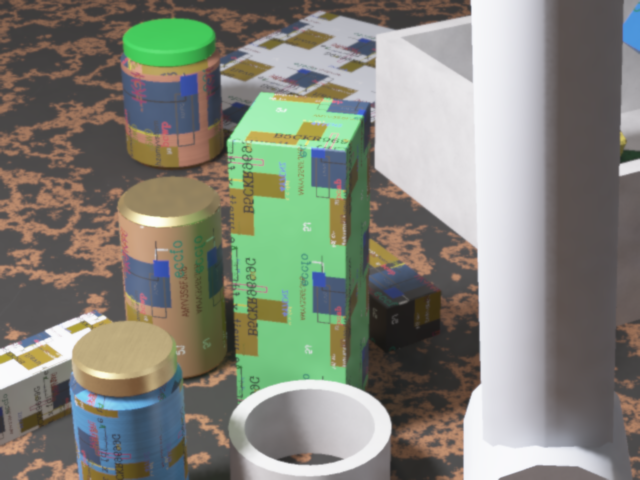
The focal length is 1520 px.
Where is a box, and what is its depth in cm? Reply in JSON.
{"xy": [300, 241], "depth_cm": 88.2}
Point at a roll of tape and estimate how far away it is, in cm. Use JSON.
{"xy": [310, 430], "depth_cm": 93.2}
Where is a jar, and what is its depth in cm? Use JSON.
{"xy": [128, 404], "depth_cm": 80.8}
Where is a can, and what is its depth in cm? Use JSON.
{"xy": [176, 266], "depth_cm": 96.5}
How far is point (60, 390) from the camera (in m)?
0.964
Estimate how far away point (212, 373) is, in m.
1.018
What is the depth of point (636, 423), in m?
0.965
